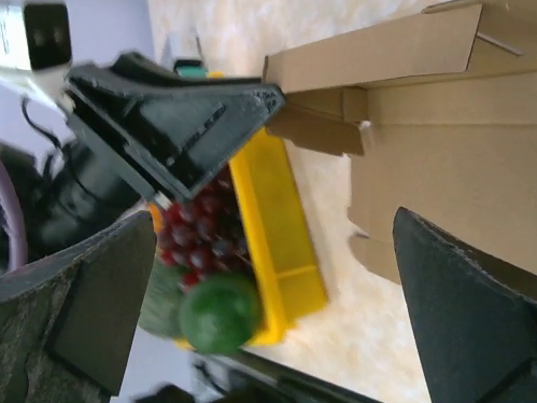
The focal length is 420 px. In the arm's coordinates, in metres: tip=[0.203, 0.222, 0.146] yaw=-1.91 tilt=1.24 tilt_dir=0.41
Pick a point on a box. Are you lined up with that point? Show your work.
Box: at (440, 98)
Going straight down, the gripper lands at: (511, 191)
Gap right in the picture: about -0.045 m
Gap up in the picture: about 0.048 m
Picture right, in the arm's axes = (cos(yaw), sin(yaw)) = (cos(-1.91), sin(-1.91)) = (-0.333, -0.943)
Picture up, in the arm's axes = (-sin(yaw), cos(yaw)) = (0.943, -0.333)
Move = gap right * picture right + gap up * picture up = -0.045 * (-0.333, -0.943) + 0.048 * (0.943, -0.333) = (0.060, 0.026) m
Goal = tip + move = (0.203, 0.222) + (0.060, 0.026) = (0.263, 0.248) m
Distance to move = sqrt(0.060^2 + 0.026^2) = 0.065 m
Lined up (within 0.02 m)? 0.065 >= 0.02, so no
